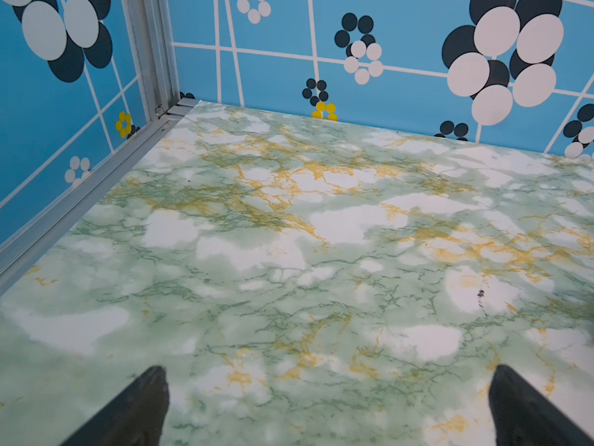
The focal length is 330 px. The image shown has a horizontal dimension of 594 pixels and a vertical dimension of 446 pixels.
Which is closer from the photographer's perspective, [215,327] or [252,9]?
[215,327]

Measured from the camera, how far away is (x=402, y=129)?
1.554ft

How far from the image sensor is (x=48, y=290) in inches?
9.27

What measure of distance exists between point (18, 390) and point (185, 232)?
0.414 ft

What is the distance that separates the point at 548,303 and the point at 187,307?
0.26m

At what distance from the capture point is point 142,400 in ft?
0.31

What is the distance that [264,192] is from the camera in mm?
322

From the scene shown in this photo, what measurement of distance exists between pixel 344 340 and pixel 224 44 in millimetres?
390

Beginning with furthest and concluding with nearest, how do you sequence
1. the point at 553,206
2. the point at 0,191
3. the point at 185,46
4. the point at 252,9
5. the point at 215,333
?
1. the point at 185,46
2. the point at 252,9
3. the point at 553,206
4. the point at 0,191
5. the point at 215,333

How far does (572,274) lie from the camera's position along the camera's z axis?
0.870ft

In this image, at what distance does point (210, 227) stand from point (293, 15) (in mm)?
285

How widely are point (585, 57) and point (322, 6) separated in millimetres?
348

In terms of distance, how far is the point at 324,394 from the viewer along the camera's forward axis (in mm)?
194

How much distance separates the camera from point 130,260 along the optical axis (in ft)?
0.84

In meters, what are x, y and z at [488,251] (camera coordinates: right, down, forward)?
(0.169, 0.023, 0.279)

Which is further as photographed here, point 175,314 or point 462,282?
point 462,282

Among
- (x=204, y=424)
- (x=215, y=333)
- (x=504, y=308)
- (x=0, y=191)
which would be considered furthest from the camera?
(x=0, y=191)

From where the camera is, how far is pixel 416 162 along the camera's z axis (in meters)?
0.38

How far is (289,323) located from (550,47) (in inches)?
17.95

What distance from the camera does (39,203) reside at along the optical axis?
1.116 ft

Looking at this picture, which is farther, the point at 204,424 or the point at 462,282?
the point at 462,282

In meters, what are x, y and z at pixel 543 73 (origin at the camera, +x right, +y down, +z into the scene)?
(0.331, -0.186, 0.402)

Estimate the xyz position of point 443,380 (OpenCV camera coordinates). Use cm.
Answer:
(9.0, 8.8, 20.1)
